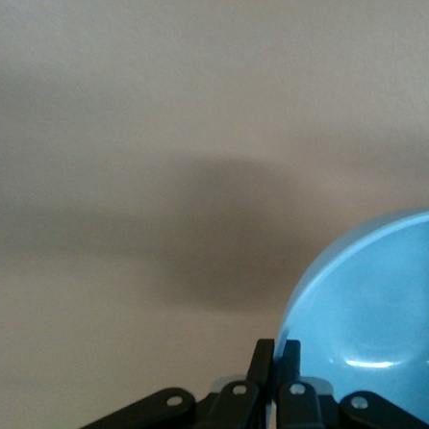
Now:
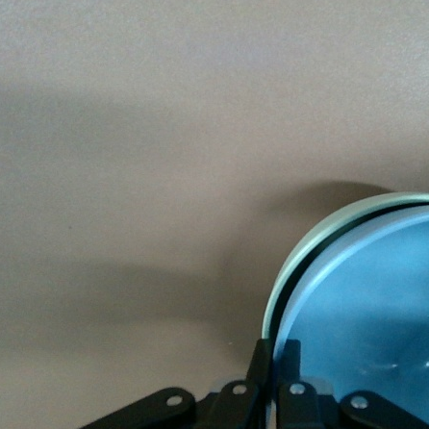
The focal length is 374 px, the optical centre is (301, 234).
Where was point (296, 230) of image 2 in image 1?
hidden
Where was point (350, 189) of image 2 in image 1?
hidden
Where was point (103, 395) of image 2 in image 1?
hidden
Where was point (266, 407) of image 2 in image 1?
on the gripper
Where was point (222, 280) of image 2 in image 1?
hidden
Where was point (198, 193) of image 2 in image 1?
hidden
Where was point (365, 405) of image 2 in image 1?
on the gripper
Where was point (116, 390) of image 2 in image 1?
hidden
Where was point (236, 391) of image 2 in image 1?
on the gripper
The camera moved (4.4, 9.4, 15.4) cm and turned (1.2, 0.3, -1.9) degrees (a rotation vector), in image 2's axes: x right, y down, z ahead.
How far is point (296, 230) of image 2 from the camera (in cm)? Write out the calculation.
Same point in image 1: hidden, so can't triangulate
Estimated depth: about 20.6 cm
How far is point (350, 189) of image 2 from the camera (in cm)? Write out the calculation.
Same point in image 1: hidden, so can't triangulate
Estimated depth: about 20.1 cm
